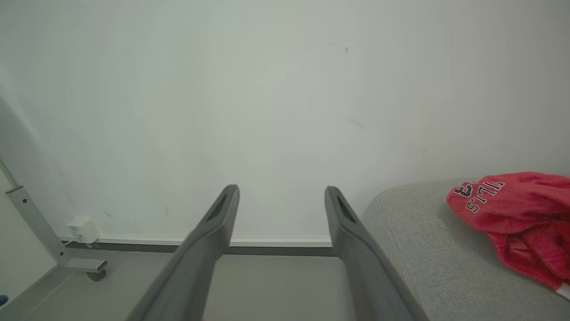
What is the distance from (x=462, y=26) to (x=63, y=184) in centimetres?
128.5

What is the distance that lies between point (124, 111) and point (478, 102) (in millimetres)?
901

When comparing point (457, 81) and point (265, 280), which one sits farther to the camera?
point (265, 280)

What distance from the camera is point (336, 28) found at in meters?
0.441

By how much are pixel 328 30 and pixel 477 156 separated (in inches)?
18.26

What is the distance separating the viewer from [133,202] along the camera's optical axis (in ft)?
2.499

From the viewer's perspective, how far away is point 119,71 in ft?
1.823

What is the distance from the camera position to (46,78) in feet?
1.963

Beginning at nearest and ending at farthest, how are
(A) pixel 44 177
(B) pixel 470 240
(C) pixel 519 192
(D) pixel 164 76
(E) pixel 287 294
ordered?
1. (C) pixel 519 192
2. (B) pixel 470 240
3. (D) pixel 164 76
4. (E) pixel 287 294
5. (A) pixel 44 177

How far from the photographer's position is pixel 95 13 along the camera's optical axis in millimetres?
498

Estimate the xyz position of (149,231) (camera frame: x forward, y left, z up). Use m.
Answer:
(0.819, 0.513, -0.204)

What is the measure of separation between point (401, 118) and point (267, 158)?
34.8cm

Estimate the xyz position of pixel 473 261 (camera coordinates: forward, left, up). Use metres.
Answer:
(0.239, -0.221, -0.097)

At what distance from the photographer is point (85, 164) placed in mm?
720

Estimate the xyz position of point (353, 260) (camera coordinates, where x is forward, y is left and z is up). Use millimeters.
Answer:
(74, -24, -28)

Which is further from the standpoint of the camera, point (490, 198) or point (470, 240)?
point (470, 240)

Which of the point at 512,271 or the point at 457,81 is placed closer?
the point at 512,271

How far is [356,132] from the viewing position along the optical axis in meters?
0.532

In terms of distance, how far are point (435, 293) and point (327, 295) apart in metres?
0.432

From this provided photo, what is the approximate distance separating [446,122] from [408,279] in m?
0.405

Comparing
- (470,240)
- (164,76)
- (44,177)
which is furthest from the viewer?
(44,177)

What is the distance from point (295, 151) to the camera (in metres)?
0.581

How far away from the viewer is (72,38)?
53.4cm
